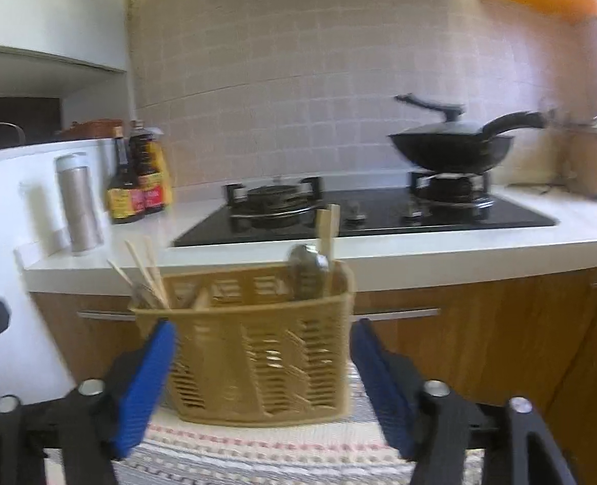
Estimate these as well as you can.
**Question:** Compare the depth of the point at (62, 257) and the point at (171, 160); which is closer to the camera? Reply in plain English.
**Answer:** The point at (62, 257) is nearer.

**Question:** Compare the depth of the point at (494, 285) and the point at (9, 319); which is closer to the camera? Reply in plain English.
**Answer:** The point at (9, 319) is nearer.

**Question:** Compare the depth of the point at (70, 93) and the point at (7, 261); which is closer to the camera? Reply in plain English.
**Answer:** The point at (7, 261) is nearer.

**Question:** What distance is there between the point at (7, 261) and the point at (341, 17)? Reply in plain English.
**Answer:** Straight line: 109.9 cm.

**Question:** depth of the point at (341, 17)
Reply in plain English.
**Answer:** Its depth is about 79.8 cm.

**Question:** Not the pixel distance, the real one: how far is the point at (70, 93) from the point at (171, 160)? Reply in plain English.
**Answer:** It comes to 53.2 cm.

